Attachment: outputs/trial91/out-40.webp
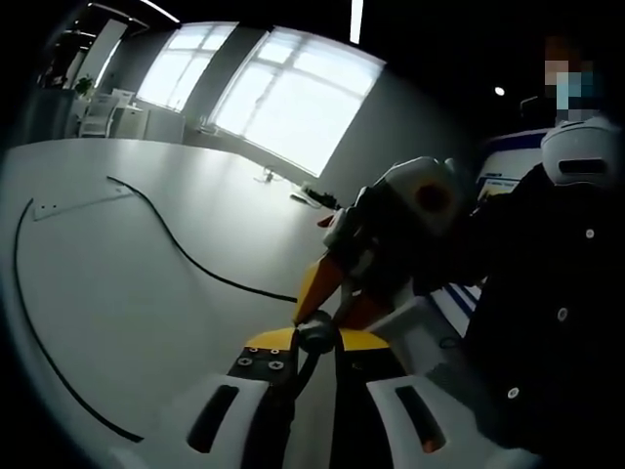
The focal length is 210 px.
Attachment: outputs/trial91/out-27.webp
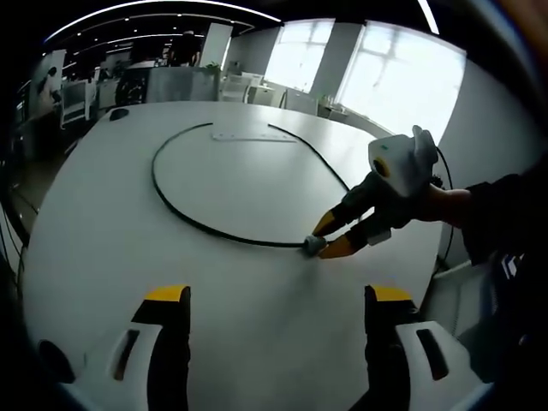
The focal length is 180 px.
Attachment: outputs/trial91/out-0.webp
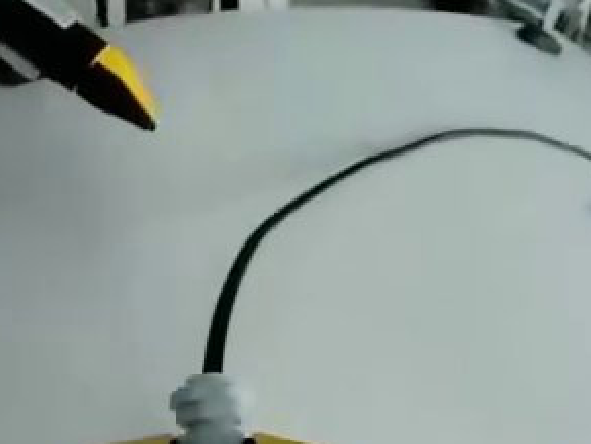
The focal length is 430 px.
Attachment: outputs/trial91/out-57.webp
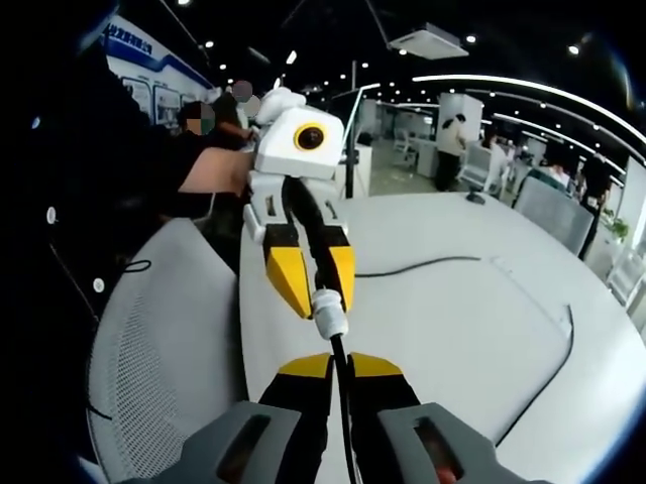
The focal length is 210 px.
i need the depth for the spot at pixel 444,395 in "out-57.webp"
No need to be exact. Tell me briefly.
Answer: I'd say 204 mm.
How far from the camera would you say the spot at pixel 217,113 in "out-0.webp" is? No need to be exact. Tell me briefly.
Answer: 358 mm or so.
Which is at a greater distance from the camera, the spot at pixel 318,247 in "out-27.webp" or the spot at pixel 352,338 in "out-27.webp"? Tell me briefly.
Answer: The spot at pixel 318,247 in "out-27.webp" lies farther out.
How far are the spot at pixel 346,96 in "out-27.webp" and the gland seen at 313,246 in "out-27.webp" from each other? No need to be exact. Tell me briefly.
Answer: roughly 3033 mm
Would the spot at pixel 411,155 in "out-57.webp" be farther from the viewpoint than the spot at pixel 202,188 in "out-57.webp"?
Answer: Yes.
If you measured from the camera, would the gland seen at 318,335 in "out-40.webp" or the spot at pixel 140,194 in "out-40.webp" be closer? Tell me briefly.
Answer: Looks like the gland seen at 318,335 in "out-40.webp".
